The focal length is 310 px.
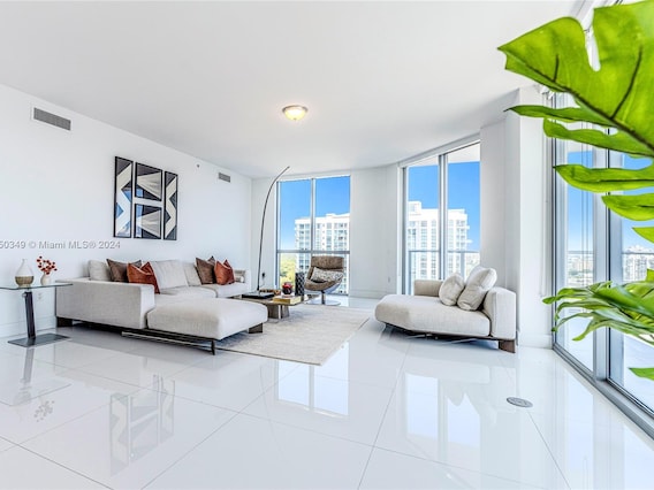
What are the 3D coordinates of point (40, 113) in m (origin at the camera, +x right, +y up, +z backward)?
(-3.34, 1.55, -3.83)

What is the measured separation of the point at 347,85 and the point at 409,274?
385cm

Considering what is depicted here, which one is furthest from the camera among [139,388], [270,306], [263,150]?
[263,150]

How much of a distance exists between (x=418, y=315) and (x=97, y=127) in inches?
192

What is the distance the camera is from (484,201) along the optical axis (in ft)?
14.1

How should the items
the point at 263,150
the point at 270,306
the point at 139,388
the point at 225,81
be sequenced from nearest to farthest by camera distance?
the point at 139,388
the point at 225,81
the point at 270,306
the point at 263,150

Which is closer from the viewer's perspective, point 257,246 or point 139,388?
point 139,388

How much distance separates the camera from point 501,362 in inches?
112

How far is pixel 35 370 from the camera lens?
2660 mm

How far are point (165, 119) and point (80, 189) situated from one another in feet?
4.69

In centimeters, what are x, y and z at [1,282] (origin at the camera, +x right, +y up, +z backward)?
(-351, -41, -355)

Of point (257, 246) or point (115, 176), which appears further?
point (257, 246)

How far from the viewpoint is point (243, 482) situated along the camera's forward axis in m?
1.42

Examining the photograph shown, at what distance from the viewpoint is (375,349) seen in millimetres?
3229

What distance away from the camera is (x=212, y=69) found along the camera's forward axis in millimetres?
3099

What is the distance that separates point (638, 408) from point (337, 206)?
5843 mm

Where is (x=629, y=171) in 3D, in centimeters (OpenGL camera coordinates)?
(49, 12, -48)

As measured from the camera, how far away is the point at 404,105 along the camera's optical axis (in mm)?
3739

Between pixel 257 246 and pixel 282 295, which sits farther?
pixel 257 246

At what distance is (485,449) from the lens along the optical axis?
163cm

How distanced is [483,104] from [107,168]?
5.06 meters

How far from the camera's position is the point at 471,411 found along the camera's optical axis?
200 cm

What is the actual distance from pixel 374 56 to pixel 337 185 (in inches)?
173
